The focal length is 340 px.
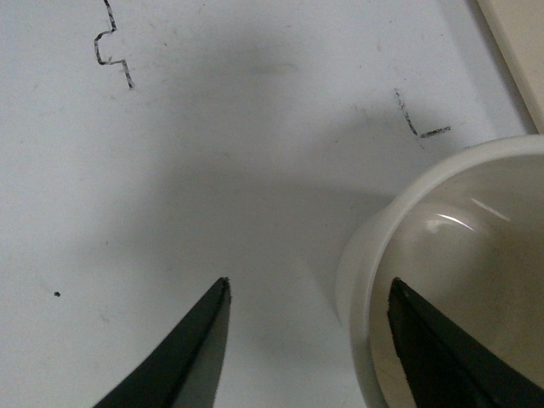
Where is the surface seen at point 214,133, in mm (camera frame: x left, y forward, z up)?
(29, 175, 39)

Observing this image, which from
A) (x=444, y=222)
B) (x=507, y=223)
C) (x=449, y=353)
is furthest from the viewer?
(x=444, y=222)

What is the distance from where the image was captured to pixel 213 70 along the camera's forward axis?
180 millimetres

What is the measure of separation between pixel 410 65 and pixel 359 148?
0.054 m

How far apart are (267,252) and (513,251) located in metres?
0.111

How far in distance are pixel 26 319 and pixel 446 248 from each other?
0.675ft

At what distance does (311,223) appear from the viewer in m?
0.167

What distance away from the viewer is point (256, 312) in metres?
0.161

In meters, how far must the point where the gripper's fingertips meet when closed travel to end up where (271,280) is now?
0.063

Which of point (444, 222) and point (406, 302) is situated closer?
point (406, 302)

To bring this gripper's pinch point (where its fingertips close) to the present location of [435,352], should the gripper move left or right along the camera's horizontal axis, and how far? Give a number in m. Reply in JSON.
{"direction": "right", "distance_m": 0.028}

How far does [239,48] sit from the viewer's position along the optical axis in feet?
0.597

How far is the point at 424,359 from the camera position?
80 millimetres

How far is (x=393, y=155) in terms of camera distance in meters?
0.171

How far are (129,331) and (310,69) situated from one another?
16.0 cm

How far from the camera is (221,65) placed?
0.181 metres

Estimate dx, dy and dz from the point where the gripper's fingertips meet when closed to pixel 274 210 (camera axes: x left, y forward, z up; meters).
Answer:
(0.008, 0.067, 0.021)

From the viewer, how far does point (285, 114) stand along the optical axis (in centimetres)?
17.6

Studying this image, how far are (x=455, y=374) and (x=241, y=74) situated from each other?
162 mm

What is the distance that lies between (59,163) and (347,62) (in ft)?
0.522

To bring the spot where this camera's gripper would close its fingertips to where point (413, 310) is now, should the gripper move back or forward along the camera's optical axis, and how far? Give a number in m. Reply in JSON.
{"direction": "back", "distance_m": 0.018}

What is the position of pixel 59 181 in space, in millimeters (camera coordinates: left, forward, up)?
(108, 172, 14)

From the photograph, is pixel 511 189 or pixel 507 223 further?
pixel 507 223

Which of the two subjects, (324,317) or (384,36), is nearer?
(324,317)

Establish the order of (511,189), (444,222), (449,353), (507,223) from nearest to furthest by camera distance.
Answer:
1. (449,353)
2. (511,189)
3. (507,223)
4. (444,222)

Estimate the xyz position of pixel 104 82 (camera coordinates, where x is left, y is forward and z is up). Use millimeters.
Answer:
(89, 180, 68)

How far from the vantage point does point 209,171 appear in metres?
0.172
